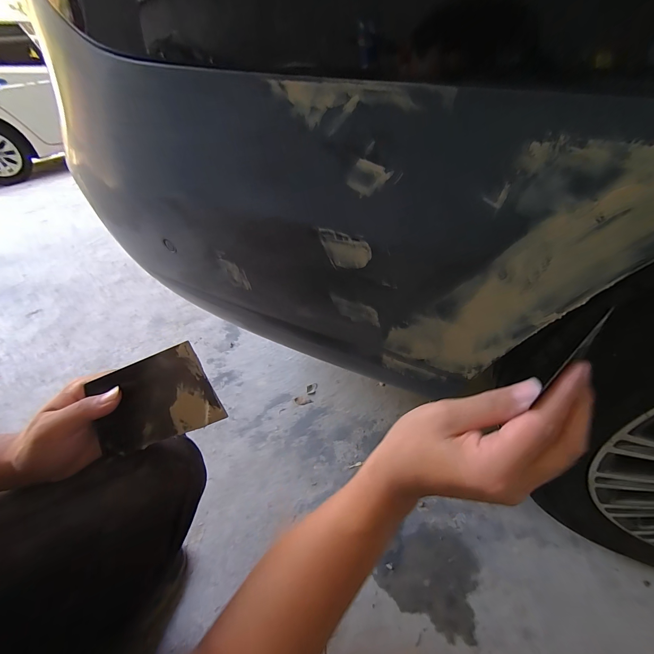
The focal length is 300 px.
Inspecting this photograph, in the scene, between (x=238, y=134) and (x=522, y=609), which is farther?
(x=522, y=609)

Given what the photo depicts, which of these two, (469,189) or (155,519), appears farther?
(155,519)

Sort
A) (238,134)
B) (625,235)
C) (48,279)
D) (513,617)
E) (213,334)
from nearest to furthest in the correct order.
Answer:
(625,235)
(238,134)
(513,617)
(213,334)
(48,279)

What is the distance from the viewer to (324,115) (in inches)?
8.89

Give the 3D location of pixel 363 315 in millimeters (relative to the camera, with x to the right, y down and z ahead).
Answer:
(41, -13, 338)

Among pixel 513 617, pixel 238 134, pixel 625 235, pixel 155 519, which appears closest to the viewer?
pixel 625 235

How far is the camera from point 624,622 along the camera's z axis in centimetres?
44.5

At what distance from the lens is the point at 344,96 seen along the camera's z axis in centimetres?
21.3

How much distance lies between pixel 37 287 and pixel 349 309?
1.67 m

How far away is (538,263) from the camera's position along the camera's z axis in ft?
0.73

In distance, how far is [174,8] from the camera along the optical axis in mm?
475

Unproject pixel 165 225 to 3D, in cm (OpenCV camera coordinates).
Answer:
(-20.5, -12.8, 38.0)

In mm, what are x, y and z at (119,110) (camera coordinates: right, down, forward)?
(-219, -228, 316)

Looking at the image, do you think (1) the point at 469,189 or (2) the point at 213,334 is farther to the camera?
(2) the point at 213,334

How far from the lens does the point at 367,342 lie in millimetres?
376

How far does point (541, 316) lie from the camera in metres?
0.25

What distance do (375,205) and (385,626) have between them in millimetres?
611

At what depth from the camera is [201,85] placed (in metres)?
0.25

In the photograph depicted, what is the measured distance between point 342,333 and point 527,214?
229mm

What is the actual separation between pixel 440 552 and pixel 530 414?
1.646ft

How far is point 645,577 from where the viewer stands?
481 mm

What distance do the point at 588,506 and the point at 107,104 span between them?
2.582ft

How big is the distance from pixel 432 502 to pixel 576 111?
625 mm
